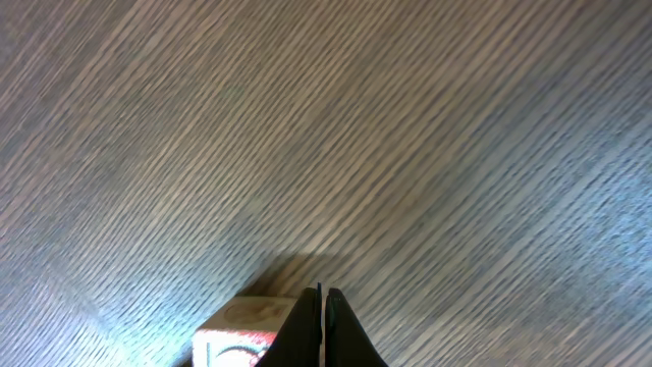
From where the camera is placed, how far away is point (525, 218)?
11.7cm

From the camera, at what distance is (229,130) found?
0.130 meters

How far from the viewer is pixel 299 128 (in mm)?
127

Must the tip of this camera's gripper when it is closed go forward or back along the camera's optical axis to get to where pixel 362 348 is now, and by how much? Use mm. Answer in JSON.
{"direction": "back", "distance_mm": 34}

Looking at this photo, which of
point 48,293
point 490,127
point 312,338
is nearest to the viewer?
point 312,338

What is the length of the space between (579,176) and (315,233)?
0.096m

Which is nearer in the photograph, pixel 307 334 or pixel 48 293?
pixel 307 334

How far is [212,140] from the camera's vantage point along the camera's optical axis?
0.429 ft

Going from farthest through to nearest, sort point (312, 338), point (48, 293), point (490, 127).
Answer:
1. point (48, 293)
2. point (490, 127)
3. point (312, 338)

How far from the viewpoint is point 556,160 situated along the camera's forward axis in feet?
0.381

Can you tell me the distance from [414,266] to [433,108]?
0.192 feet

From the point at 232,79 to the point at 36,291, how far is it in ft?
0.408

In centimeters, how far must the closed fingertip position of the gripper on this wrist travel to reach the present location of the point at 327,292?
3.2

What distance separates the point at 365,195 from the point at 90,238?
4.56 inches

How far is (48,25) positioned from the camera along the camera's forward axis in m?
0.139

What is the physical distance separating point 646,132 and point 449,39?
7.4 cm

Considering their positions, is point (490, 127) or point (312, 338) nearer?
point (312, 338)

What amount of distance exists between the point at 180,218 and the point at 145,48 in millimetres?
71

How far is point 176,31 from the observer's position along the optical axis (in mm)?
132

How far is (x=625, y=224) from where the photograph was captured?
4.48 inches

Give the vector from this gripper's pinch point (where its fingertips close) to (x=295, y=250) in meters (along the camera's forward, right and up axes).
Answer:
(0.032, -0.010, 0.009)

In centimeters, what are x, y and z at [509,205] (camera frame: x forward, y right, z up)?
(11.8, 6.7, -0.8)

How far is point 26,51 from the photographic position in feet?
0.461

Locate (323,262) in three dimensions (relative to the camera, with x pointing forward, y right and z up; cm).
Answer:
(12.6, 0.0, -3.0)

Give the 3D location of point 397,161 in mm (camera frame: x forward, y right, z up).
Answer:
(122, 28, 8)

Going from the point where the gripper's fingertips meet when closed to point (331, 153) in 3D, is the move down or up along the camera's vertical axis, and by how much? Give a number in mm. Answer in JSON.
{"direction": "up", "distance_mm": 46}

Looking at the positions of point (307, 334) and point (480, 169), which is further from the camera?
point (480, 169)
